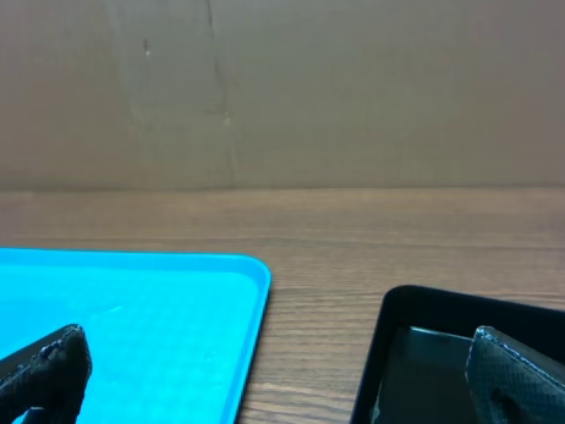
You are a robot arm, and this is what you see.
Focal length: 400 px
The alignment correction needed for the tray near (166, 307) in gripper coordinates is 11.0 centimetres left and 18.6 centimetres down.
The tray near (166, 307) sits 32.3 centimetres from the gripper's fingertips.
